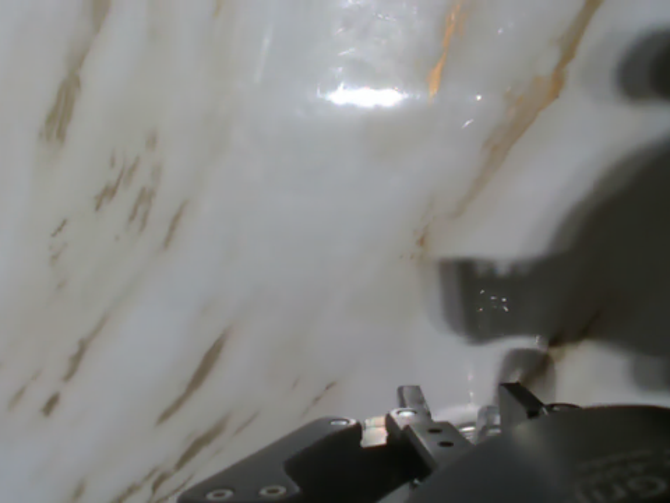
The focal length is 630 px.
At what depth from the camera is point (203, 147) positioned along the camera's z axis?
305 millimetres

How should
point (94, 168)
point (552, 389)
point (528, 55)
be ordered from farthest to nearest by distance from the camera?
point (94, 168), point (552, 389), point (528, 55)

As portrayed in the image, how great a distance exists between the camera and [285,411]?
13.21 inches

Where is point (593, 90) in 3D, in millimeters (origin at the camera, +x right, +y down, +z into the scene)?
(108, -67, 261)

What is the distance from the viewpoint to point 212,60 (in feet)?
0.959

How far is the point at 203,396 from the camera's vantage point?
1.130 ft

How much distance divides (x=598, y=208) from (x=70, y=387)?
0.294 m

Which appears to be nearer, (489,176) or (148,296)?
(489,176)

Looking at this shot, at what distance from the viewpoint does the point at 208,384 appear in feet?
1.120

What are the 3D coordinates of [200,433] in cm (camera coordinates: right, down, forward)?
(-7.4, 10.0, 35.1)

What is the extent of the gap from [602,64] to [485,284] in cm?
10.6

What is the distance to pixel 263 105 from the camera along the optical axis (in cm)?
29.3

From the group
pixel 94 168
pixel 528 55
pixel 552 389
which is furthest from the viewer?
pixel 94 168

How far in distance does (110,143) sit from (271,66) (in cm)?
9.1

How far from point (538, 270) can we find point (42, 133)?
250 mm

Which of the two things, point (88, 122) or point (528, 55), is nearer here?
point (528, 55)

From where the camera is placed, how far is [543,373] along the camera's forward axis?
299 millimetres

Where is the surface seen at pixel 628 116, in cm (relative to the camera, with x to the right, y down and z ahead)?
(12.2, -5.6, 26.0)

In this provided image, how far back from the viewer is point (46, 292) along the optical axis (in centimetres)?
34.7

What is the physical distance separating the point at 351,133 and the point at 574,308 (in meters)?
0.130

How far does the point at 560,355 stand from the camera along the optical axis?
295 mm

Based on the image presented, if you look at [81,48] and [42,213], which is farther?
[42,213]

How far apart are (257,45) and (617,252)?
0.185 meters
